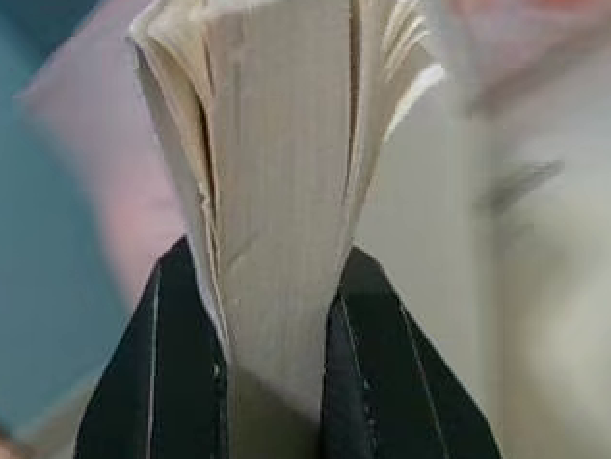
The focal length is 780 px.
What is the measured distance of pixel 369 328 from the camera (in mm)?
81

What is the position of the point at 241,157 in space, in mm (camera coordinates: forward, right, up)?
(75, -6, 7)

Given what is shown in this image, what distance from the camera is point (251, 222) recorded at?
7.7 cm

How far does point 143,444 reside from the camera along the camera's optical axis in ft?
0.23

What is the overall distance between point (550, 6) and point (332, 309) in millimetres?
506

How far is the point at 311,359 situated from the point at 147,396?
19mm

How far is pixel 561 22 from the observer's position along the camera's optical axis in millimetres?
546

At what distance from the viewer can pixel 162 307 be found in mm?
78

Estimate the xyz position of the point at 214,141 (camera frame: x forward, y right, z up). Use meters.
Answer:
(0.074, -0.009, 0.008)

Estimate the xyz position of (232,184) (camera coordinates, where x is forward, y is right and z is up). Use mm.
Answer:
(75, -7, 4)

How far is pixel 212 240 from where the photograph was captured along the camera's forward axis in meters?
0.08

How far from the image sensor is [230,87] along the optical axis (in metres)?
0.07

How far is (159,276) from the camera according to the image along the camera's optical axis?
82 mm

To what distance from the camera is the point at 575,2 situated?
541 mm
